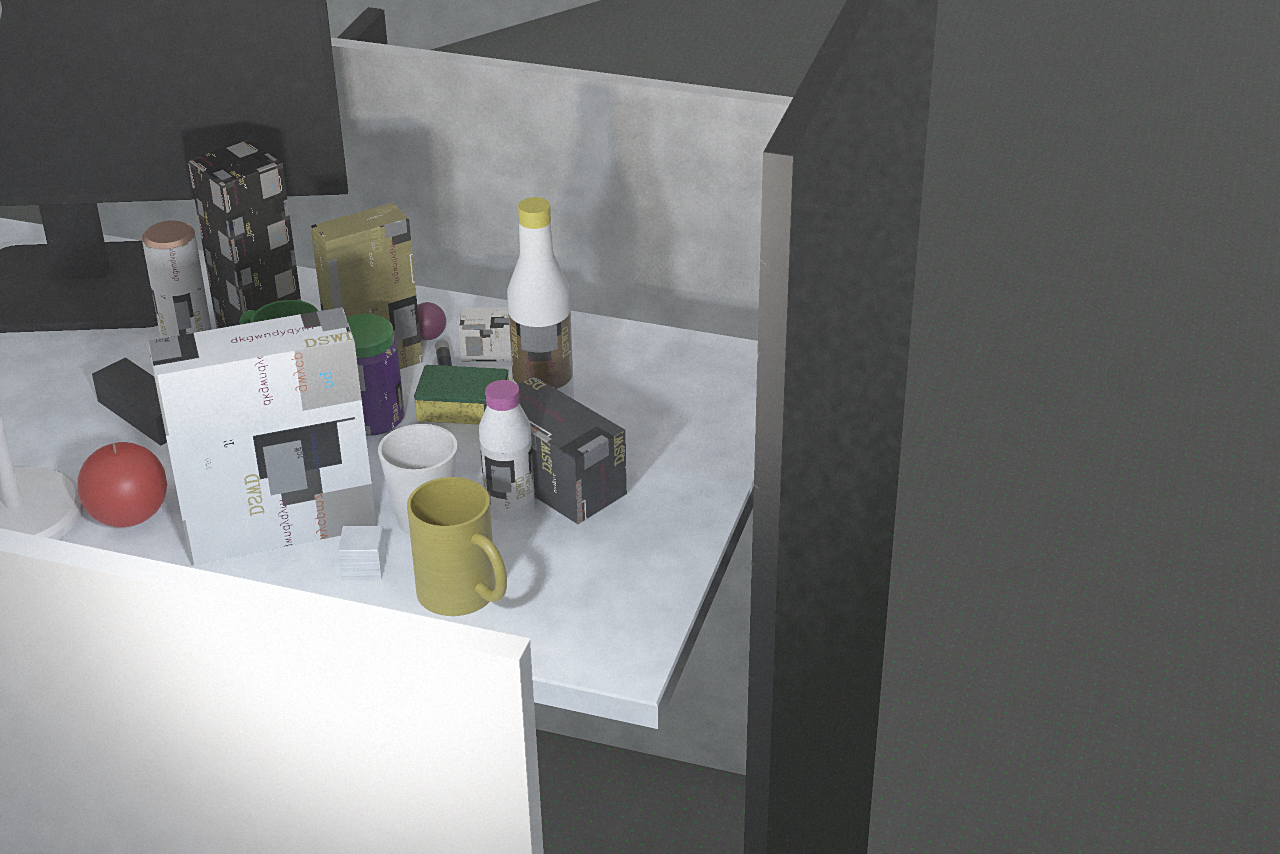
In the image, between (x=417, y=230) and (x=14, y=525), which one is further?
(x=417, y=230)

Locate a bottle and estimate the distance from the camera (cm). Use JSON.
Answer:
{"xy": [506, 453], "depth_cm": 175.5}

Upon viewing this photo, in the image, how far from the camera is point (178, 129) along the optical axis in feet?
6.64

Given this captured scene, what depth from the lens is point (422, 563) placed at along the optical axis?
1672 mm

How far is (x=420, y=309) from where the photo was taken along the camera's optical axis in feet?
6.64

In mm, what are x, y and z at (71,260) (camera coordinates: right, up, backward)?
(-620, 182, -2122)

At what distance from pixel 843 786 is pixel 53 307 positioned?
994mm

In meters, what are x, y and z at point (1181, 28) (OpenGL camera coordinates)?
(1.285, 0.946, -4.616)

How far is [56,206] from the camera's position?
2082mm

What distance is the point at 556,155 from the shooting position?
2.21 m

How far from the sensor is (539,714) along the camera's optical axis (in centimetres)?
275.3

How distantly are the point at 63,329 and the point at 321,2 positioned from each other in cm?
45.1

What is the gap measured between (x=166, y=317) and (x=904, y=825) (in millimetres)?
1229

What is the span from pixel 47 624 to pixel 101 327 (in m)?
0.83

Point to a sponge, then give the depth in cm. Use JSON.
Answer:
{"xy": [454, 393], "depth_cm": 191.2}

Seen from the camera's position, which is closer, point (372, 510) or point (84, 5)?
point (372, 510)

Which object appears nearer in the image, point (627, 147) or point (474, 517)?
point (474, 517)

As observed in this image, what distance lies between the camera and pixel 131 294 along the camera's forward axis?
6.918ft

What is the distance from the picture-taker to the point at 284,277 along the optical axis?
2.00 m
